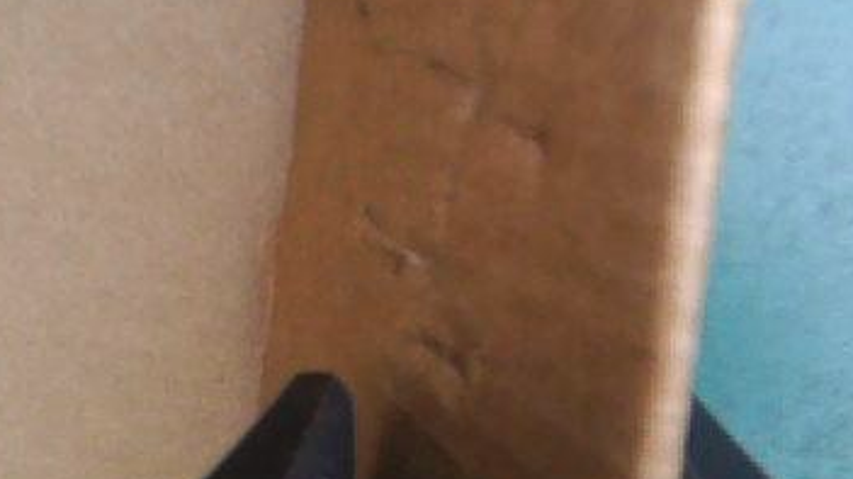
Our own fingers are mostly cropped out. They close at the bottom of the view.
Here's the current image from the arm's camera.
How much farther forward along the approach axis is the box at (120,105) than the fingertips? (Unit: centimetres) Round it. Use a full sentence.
Depth-wise, along the approach, the box at (120,105) lies in front of the fingers by 8 cm.
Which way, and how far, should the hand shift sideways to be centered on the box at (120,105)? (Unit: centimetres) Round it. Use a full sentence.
The left/right displacement of the box at (120,105) relative to the tool tip is 6 cm left.
